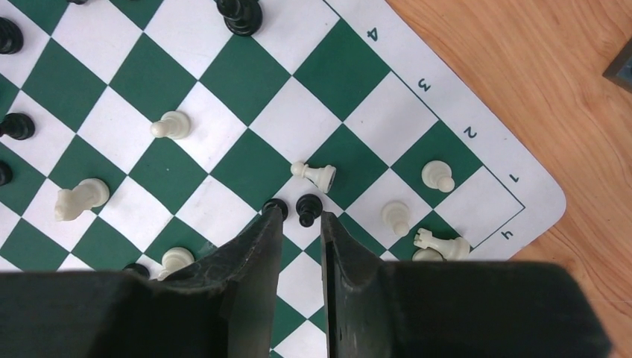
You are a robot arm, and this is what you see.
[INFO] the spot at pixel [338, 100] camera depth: 17.3 cm
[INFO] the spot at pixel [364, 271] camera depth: 7.5 cm
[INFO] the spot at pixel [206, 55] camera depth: 17.0 cm
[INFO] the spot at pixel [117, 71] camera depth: 17.5 cm
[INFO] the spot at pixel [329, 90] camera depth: 17.1 cm
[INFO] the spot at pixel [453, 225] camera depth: 19.0 cm
